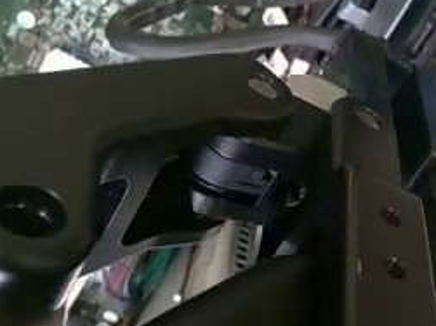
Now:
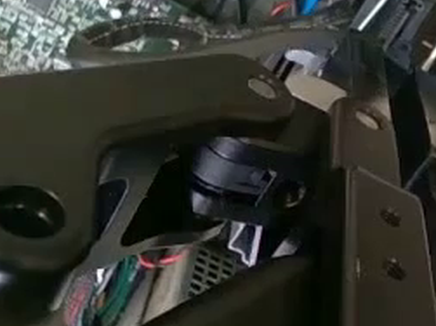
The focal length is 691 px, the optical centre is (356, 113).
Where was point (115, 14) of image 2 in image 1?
out of view
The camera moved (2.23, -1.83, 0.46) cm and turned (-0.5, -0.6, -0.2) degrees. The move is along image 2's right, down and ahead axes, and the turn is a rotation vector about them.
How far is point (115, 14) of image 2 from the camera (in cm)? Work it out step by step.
Match in image 1: out of view, so can't triangulate
Depth ~ 30.9 cm
